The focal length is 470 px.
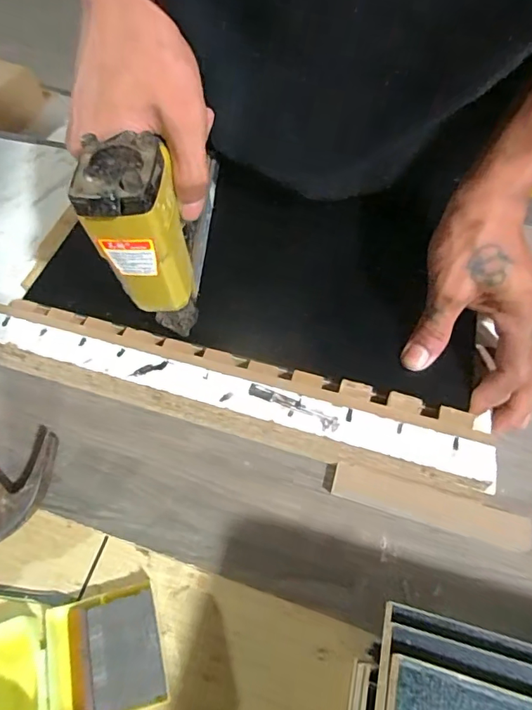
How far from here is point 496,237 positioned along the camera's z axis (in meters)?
0.295

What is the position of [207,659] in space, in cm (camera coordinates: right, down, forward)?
(-3.5, 17.8, 28.2)

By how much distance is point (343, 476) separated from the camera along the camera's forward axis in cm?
32.4

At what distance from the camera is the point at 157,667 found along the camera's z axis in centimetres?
29.4

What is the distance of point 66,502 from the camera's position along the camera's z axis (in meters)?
0.320

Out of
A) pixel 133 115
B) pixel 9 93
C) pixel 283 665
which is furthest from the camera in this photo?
pixel 9 93

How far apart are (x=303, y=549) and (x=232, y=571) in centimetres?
4.7

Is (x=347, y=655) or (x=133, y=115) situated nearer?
(x=133, y=115)

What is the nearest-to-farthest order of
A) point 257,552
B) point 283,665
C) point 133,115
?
point 133,115
point 283,665
point 257,552

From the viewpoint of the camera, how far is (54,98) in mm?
1712

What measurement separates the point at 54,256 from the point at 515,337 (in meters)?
0.350

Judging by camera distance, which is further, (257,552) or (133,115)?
(257,552)

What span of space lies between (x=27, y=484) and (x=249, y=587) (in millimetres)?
158

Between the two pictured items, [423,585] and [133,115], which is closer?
[133,115]

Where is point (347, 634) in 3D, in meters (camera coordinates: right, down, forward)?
(0.047, 0.162, 0.284)

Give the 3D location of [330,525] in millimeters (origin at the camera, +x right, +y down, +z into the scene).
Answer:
(41, 111, 317)

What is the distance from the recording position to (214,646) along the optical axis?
0.285 m

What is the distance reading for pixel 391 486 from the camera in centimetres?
32.3

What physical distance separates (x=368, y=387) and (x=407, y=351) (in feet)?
0.138

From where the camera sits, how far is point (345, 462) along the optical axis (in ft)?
1.069

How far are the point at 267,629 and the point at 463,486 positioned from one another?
0.480 feet

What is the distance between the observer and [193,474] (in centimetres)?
32.8
